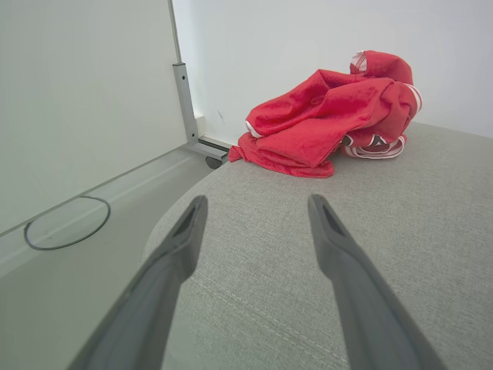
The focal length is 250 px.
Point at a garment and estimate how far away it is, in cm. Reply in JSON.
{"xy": [347, 111], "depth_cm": 31.2}
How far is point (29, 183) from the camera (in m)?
0.628
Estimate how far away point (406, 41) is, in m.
0.581
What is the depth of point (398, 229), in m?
0.255
